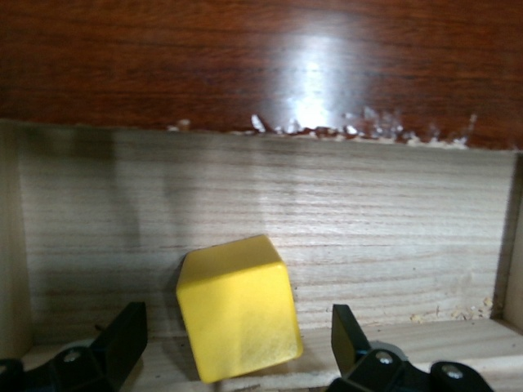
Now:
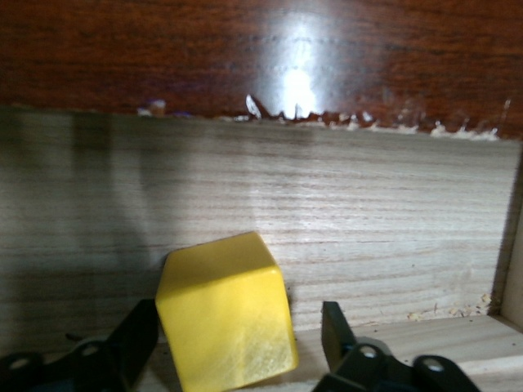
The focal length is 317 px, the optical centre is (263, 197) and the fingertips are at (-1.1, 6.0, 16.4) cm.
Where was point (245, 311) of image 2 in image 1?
[254, 302]
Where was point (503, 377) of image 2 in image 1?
[502, 376]
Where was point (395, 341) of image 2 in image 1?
[397, 340]
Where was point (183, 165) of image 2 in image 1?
[200, 174]
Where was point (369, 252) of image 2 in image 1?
[372, 255]
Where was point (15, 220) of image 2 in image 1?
[56, 223]
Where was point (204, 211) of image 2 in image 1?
[219, 216]
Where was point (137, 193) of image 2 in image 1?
[160, 199]
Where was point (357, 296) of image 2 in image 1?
[360, 296]
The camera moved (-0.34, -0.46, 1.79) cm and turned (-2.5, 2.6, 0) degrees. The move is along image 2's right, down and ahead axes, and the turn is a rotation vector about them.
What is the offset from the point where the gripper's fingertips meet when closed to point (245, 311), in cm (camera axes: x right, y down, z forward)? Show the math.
Same point in image 1: (254, 302)
Lens distortion: small
With the camera's turn undone = (254, 302) rotated by (2.5, -2.6, 0) degrees = (240, 287)
Parallax in y = 287 - 311 = -24 px
Pixels from centre = 287 - 197 = 90 px
Depth = (focal length · move down - pixels from centre · move ahead) / parallax = (317 · (-0.46) - 90 · 1.79) / (-24) = (-145.82 - 161.1) / (-24) = -306.92 / (-24) = 12.8 cm
Right of the camera = (x - centre x) · depth / focal length = (245 - 263) · 12.8 / 317 = -0.7 cm
Down from the camera = (y - centre y) · depth / focal length = (311 - 197) · 12.8 / 317 = 4.6 cm
From the fingertips = (right, down, depth) - fingertips = (-0.7, 4.6, 12.8) - (-1.1, 6.0, 16.4) = (0.4, -1.4, -3.6) cm
Would closing now pinch that exact spot? maybe
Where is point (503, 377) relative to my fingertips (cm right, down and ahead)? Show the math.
Same point in image 1: (502, 376)
Lens distortion: small
With the camera's turn undone = (502, 376) rotated by (2.5, -2.6, 0) degrees = (475, 353)
Parallax in x = 475 - 503 = -28 px
Pixels from centre = 475 - 263 = 212 px
Depth = (focal length · move right - pixels from centre · move ahead) / parallax = (317 · (-0.34) - 212 · 1.79) / (-28) = (-107.78 - 379.48) / (-28) = -487.26 / (-28) = 17.4 cm
Right of the camera ≈ 13.3 cm
Down from the camera ≈ 10.0 cm
From the fingertips = (right, down, depth) - fingertips = (13.3, 10.0, 17.4) - (-1.1, 6.0, 16.4) = (14.4, 4.0, 1.0) cm
Would closing now pinch that exact spot? no
